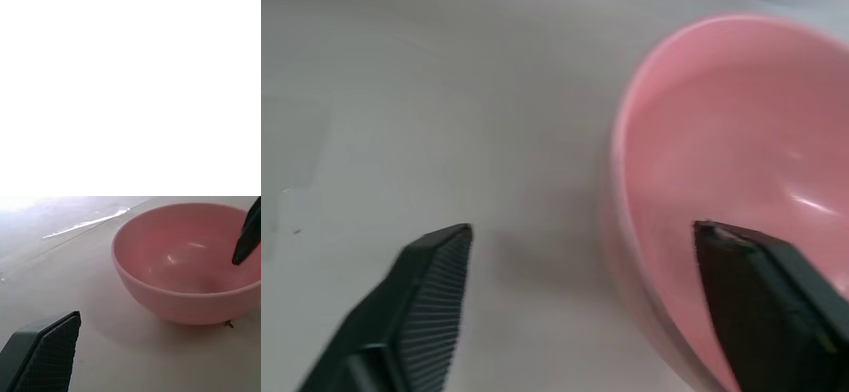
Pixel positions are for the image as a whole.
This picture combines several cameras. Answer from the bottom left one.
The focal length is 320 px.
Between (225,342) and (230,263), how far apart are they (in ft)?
0.271

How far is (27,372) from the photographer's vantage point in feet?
0.225

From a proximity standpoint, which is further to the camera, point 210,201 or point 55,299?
point 210,201

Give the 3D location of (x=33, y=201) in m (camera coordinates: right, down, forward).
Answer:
(-0.134, -0.130, 0.459)

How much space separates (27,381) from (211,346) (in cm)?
17.7

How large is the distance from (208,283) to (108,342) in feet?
0.329

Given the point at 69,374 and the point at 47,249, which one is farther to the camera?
the point at 47,249

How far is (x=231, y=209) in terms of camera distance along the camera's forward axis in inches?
10.59

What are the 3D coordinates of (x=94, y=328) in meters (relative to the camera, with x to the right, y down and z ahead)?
(-0.028, 0.027, 0.254)

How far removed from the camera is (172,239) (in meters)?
0.297

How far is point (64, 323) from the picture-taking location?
0.091 m

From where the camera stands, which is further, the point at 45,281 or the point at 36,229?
the point at 36,229

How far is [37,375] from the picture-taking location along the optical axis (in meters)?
0.073

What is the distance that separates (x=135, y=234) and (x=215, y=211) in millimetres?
73

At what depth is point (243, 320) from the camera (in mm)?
239

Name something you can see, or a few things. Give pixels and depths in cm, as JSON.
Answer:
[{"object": "pink bowl", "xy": [197, 263], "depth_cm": 29.0}]

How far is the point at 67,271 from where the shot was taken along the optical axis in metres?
0.319

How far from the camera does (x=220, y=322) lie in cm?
22.1
